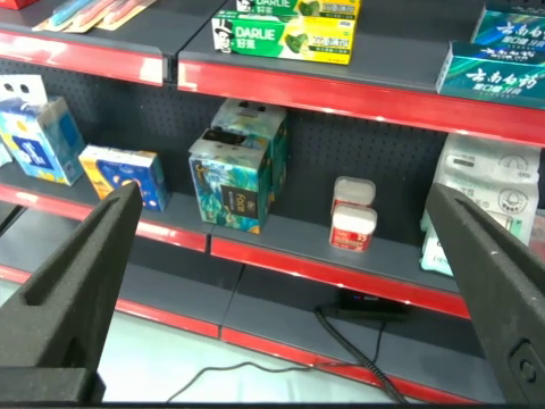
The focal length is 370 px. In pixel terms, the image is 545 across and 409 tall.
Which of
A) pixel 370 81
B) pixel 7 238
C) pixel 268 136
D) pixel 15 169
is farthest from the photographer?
pixel 7 238

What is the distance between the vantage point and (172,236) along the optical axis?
0.773 meters

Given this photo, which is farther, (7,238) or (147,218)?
(7,238)

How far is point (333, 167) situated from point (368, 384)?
60.9cm

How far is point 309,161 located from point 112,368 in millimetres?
824

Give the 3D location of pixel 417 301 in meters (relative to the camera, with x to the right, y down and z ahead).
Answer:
(0.275, 0.185, 0.713)

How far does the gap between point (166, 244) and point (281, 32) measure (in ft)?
2.659

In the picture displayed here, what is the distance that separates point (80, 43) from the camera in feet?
1.672

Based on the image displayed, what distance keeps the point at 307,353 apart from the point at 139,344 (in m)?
0.507

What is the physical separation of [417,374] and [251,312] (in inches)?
17.67

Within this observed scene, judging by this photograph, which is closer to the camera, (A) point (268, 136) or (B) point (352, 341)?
(A) point (268, 136)

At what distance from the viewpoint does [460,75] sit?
42.2 cm

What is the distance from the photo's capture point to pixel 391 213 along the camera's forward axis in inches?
32.39

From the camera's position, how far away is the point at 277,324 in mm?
985

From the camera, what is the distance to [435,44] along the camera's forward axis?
0.524 meters

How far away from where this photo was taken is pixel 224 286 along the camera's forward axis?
3.423ft

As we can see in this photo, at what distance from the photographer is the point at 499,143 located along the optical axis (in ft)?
2.372

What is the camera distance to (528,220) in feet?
2.266

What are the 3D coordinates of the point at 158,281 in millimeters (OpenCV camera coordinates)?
(-323, 219, 1042)

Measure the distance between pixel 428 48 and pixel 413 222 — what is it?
1.295ft

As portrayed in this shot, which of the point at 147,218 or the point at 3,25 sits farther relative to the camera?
the point at 147,218

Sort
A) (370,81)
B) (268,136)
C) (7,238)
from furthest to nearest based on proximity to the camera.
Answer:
(7,238)
(268,136)
(370,81)

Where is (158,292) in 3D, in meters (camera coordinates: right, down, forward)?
(-0.317, 0.246, 1.019)
